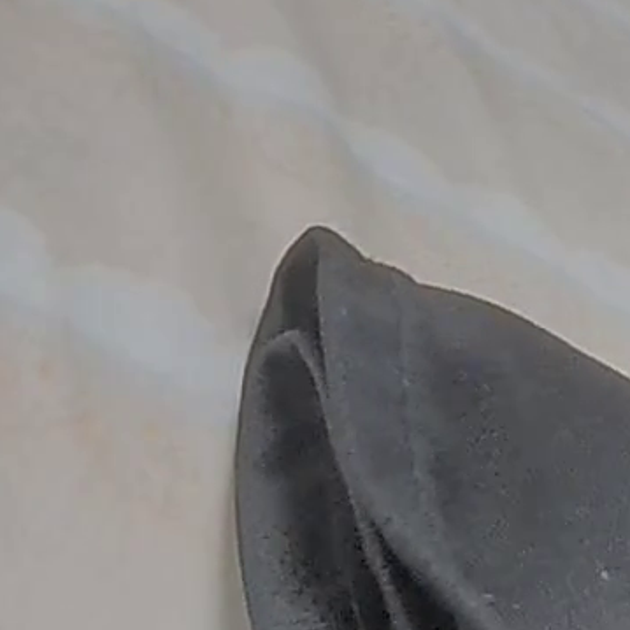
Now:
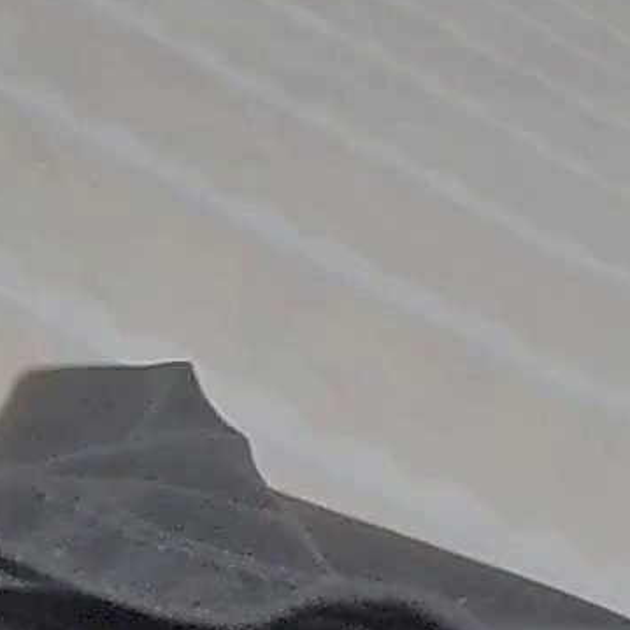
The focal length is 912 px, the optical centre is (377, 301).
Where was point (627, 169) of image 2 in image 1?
out of view
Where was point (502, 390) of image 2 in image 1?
out of view
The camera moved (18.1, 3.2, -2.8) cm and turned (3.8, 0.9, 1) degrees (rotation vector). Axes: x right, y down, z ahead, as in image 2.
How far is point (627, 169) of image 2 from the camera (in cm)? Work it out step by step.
Match in image 1: out of view, so can't triangulate
Estimated depth ≈ 44.5 cm
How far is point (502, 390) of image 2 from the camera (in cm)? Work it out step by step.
Match in image 1: out of view, so can't triangulate
Estimated depth ≈ 28.6 cm
